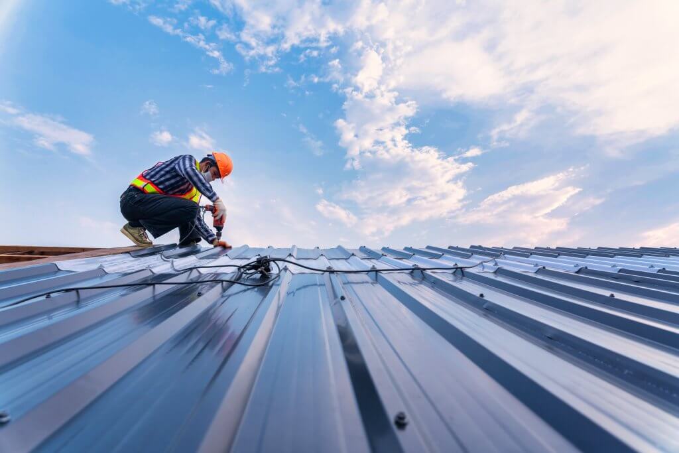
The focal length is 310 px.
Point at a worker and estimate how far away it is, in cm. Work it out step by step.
Location: (174, 199)
Edges: (120, 230), (233, 166)
Size in pixels = √((233 - 120)² + (230 - 166)²) = 130 px
Actual size ≈ 122.2 cm
Depth = focal length × actual size / size in pixels = 310 × 122.2 / 130 = 291.4 cm
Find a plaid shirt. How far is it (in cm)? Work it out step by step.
Location: (182, 184)
Edges: (165, 161), (216, 237)
Size in pixels = √((216 - 165)² + (237 - 161)²) = 92 px
Actual size ≈ 85.6 cm
Depth = focal length × actual size / size in pixels = 310 × 85.6 / 92 = 288.4 cm
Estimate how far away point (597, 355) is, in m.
1.24
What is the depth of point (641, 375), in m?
1.16
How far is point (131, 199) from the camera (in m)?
2.88
